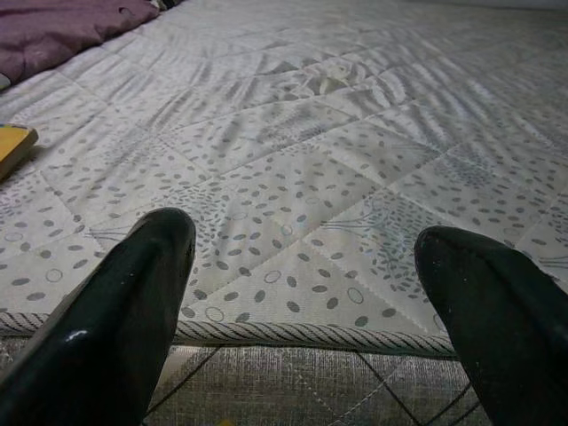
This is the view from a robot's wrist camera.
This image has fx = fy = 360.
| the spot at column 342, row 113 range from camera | 0.414m |
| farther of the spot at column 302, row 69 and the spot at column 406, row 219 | The spot at column 302, row 69 |
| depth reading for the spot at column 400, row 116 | 0.413m |
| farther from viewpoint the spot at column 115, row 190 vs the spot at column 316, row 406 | The spot at column 115, row 190 |
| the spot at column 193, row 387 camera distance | 0.177m |
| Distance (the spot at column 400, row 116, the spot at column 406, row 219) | 0.193m |
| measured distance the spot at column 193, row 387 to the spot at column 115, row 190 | 0.165m |
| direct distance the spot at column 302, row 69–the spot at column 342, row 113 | 0.159m |
